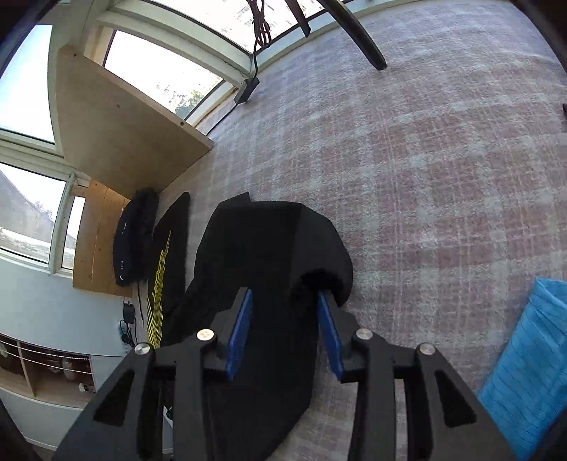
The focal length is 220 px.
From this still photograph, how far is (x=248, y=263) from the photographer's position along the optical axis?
0.195m

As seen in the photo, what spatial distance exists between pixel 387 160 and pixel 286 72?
22.9 centimetres

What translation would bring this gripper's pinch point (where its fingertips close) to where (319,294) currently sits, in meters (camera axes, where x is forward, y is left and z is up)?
(-0.019, -0.017, 0.006)

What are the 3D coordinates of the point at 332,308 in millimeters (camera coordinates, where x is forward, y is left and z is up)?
(96, -23, -34)

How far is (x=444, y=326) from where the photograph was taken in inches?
3.51

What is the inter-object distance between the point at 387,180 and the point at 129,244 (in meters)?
0.594

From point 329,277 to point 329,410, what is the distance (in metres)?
0.108

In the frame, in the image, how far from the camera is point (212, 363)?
0.065 metres

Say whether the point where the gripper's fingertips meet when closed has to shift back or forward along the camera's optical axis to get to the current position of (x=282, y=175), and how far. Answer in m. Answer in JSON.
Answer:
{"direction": "forward", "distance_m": 0.077}

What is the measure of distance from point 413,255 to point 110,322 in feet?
3.113

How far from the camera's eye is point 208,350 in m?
0.070

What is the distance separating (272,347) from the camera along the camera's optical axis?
15.3 centimetres

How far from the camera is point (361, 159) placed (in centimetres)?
14.9

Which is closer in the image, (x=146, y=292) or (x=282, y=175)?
(x=282, y=175)

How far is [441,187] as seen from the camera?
103mm

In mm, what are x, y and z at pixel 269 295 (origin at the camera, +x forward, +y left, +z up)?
(172, 12, -49)

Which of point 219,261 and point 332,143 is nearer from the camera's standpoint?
point 332,143

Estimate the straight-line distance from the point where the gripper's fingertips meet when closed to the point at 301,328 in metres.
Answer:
0.033

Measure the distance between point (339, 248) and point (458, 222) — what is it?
77 mm

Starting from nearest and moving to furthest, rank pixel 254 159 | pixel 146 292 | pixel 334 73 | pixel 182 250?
pixel 334 73 → pixel 254 159 → pixel 182 250 → pixel 146 292

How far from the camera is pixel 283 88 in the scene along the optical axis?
0.801 feet

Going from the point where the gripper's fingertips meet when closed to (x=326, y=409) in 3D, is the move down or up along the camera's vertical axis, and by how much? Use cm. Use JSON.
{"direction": "down", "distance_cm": 9.5}

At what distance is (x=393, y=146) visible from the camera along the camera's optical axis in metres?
0.131

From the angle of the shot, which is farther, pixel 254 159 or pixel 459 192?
pixel 254 159

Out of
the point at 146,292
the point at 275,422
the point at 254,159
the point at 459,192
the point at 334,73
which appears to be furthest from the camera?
the point at 146,292

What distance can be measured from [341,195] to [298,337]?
0.107m

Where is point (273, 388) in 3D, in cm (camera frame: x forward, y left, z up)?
(14.0, 0.8, -11.9)
